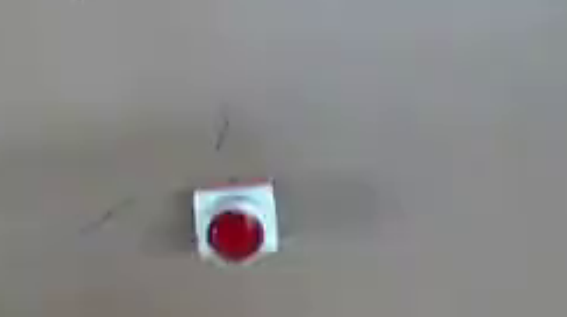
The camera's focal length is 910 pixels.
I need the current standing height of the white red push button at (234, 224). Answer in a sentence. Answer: It's 3.1 inches tall.
